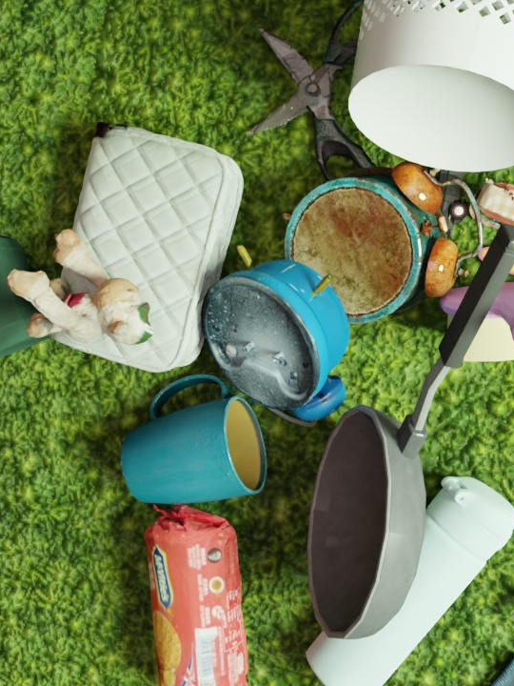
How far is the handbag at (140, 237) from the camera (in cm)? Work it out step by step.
Endpoints: (175, 138), (117, 363)
Actual span ≈ 19.6 cm
Apparent span = sqrt((175 - 117)^2 + (363 - 138)^2) = 232 px
Focal length ≈ 870 px
Depth = focal length * actual span / apparent span = 870 * 19.6 / 232 = 73.5 cm
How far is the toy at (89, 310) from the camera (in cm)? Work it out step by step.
Endpoints: (9, 287), (137, 287)
Actual span ≈ 9.8 cm
Apparent span = 137 - 9 = 128 px
Depth = focal length * actual span / apparent span = 870 * 9.8 / 128 = 66.6 cm
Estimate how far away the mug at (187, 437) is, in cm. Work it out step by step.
Endpoints: (120, 448), (265, 448)
Actual span ≈ 12.3 cm
Apparent span = 265 - 120 = 145 px
Depth = focal length * actual span / apparent span = 870 * 12.3 / 145 = 73.8 cm
